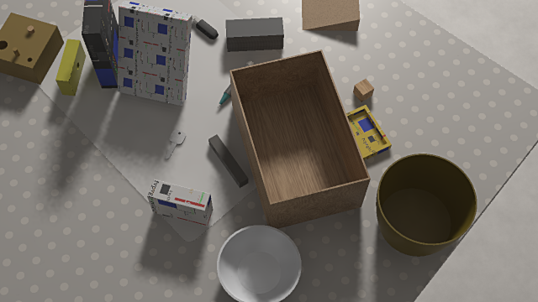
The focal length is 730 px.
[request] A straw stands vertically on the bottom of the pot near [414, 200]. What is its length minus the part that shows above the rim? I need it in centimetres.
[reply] 8.7 centimetres
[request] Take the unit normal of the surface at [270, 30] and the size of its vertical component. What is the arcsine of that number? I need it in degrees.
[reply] 90°
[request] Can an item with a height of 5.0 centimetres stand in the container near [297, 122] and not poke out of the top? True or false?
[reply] true
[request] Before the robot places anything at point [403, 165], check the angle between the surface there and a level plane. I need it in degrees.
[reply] 85°
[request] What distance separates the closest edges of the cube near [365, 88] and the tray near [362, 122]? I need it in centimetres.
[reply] 1.3 centimetres
